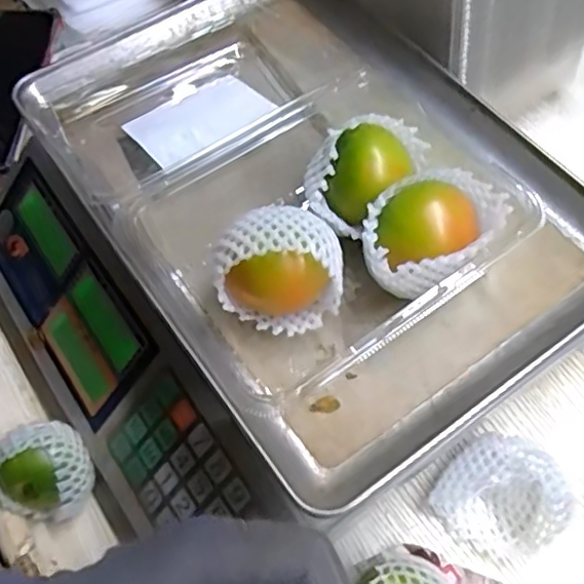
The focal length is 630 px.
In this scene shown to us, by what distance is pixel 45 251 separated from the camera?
17.25 inches

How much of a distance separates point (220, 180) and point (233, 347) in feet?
0.36

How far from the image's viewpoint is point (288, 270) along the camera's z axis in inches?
11.93

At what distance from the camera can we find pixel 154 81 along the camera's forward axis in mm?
424

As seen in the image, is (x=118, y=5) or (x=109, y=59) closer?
(x=109, y=59)

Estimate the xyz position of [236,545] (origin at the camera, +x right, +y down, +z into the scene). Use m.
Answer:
(-0.020, 0.091, 0.223)

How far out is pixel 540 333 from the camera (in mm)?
315

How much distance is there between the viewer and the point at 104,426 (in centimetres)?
38.8

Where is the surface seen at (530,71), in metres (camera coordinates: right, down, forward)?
(0.178, -0.165, 0.472)

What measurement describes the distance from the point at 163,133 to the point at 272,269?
160 mm

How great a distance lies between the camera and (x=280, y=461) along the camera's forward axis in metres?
0.30

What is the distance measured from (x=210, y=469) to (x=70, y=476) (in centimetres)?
10.1

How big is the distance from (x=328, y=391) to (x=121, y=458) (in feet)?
0.48

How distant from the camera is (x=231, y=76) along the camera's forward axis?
423mm

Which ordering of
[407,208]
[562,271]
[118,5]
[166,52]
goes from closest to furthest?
[407,208] < [562,271] < [166,52] < [118,5]

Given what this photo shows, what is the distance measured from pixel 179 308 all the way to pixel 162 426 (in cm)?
7.6

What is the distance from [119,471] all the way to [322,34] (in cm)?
31.7

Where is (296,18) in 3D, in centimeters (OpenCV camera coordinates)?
(0.3, -18.9, 44.0)

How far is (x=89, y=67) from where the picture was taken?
16.89 inches

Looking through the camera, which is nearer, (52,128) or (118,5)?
(52,128)

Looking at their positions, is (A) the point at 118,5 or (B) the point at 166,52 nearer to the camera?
(B) the point at 166,52

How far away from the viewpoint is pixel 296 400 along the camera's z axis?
311 mm

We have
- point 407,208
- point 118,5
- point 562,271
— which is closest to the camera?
point 407,208
